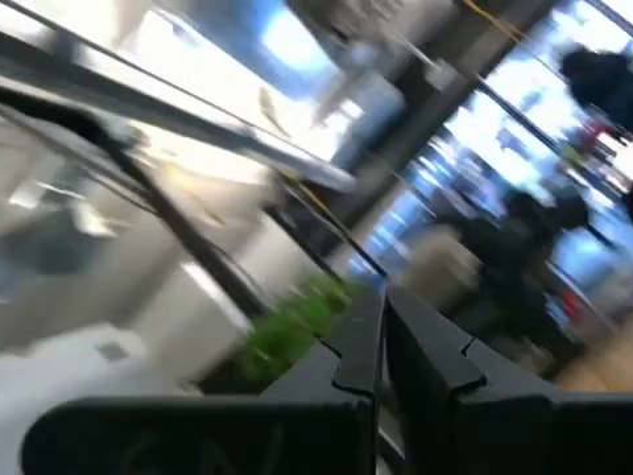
At what distance from the camera does the spot at pixel [33, 286] appear? Roughly is fine. It's about 3.0 metres away.
What distance separates the spot at pixel [128, 380] from the camera? Roughly is fine. About 3.8 metres.
Depth to the spot at pixel [586, 100], please. Roughly is fine. The camera is 3.7 metres from the spot at pixel [586, 100].
Looking at this photo, what's the depth of the spot at pixel [102, 297]? Roughly is fine. 3.6 metres from the camera.
distance from camera to the spot at pixel [252, 118]? Roughly is fine. Roughly 3.9 metres.
What distance is the spot at pixel [277, 259] from the camera at? Roughly is fine. Estimated at 4.0 metres.
Estimate the distance from the camera to the spot at pixel [533, 90]. Roughly is fine. I'd estimate 3.8 metres.
What's the straight distance from the spot at pixel [252, 118] over to the spot at pixel [102, 297]? Roughly is fine. Close to 2.0 metres.
